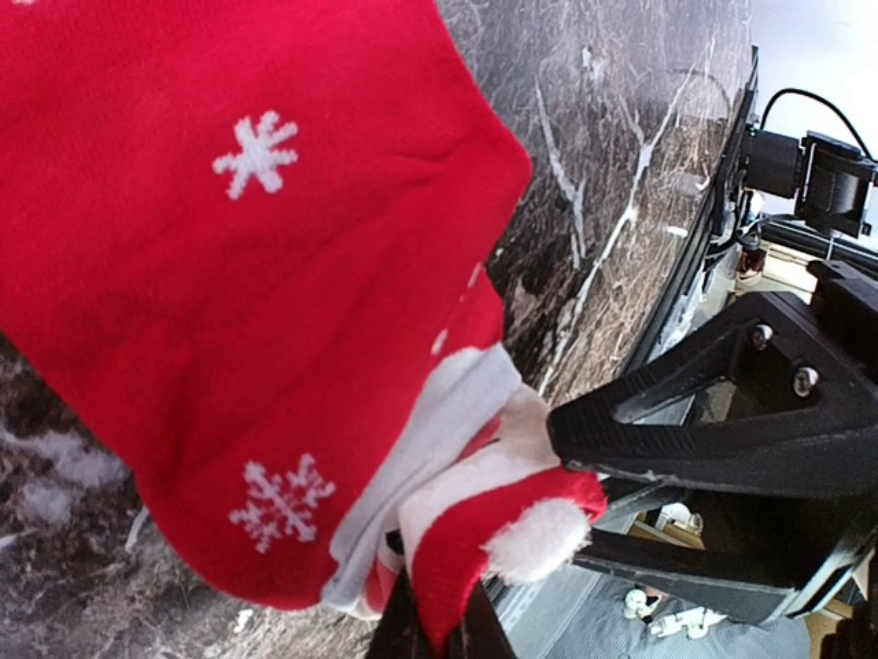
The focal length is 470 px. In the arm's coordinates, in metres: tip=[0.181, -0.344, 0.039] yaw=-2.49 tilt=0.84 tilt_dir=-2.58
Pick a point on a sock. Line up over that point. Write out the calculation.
Sock: at (248, 304)
Where the gripper would land: (350, 512)
Offset right in the image ~ -0.018 m
Offset up in the image ~ 0.064 m
Image right, in the arm's axes = (cos(yaw), sin(yaw)) = (cos(-2.49), sin(-2.49)) = (-0.795, -0.606)
Image up, in the arm's axes = (-sin(yaw), cos(yaw)) = (0.606, -0.795)
Move = offset right * image right + offset up * image up = -0.018 * (-0.795, -0.606) + 0.064 * (0.606, -0.795) = (0.053, -0.040) m
Target = tip + move = (0.181, -0.344) + (0.053, -0.040) = (0.234, -0.384) m
Distance to move = sqrt(0.053**2 + (-0.040)**2) = 0.066 m
Already lined up (within 0.02 m)? 0.066 >= 0.02, so no
